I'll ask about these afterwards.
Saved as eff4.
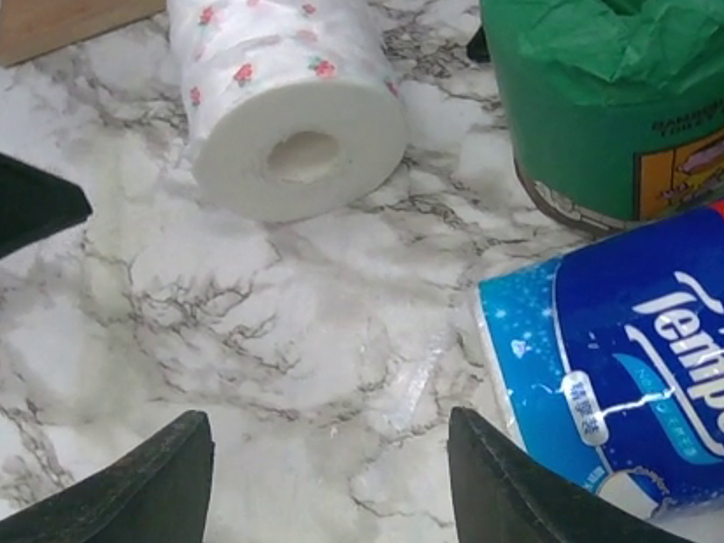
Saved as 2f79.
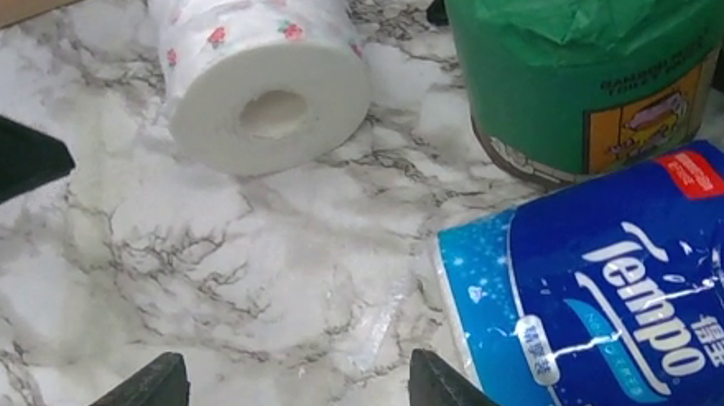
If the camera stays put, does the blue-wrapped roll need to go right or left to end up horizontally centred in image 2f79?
left
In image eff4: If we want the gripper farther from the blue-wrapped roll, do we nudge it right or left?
left
